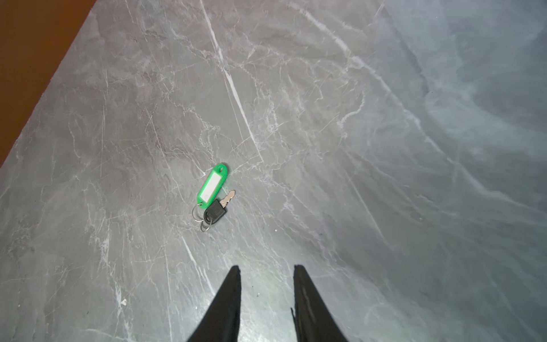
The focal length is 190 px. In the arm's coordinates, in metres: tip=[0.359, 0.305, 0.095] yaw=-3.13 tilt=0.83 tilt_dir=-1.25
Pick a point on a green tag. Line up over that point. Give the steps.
Green tag: pixel (208, 193)
Going straight down, the gripper lands at: (294, 255)
Error right in the picture ≈ -0.088 m
Error up in the picture ≈ 0.055 m
Picture right, in the arm's axes = (cos(yaw), sin(yaw)) = (cos(-3.13), sin(-3.13)) = (-1.000, -0.012)
Picture up, in the arm's axes = (-sin(yaw), cos(yaw)) = (0.012, -1.000)
Move = error right × picture right + error up × picture up = -0.088 × (-1.000, -0.012) + 0.055 × (0.012, -1.000) = (0.089, -0.054) m
Goal = tip + move = (0.359, 0.305) + (0.089, -0.054) = (0.448, 0.251) m
Length of the move = √(0.089² + (-0.054)²) = 0.104 m
Lined up before the move (within 0.02 m)? 0.104 ≥ 0.02, so no
